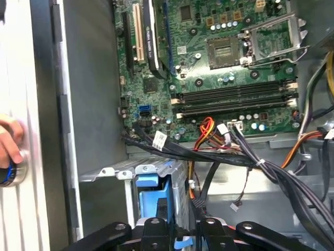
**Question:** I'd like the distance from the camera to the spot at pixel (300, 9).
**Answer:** roughly 9.8 inches

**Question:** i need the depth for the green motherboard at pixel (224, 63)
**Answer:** roughly 11.3 inches

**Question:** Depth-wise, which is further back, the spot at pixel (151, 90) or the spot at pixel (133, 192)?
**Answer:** the spot at pixel (151, 90)

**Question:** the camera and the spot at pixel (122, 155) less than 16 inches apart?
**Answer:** yes

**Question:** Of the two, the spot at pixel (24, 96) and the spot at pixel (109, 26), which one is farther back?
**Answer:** the spot at pixel (24, 96)

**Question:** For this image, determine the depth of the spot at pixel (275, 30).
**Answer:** roughly 10.7 inches

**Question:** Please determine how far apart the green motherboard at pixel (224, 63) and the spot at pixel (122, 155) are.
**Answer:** roughly 7.7 inches

